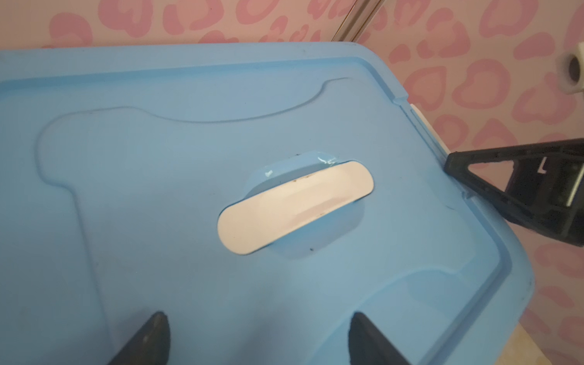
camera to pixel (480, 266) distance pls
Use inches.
Approx. 8.0 inches
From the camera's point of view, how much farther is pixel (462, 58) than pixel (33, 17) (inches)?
Approx. 10.5 inches
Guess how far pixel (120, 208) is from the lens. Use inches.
Approx. 4.1 inches
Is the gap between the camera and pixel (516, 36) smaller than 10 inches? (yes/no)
No
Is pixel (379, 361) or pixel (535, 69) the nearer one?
Pixel (379, 361)
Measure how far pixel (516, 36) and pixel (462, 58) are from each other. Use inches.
Approx. 2.4 inches
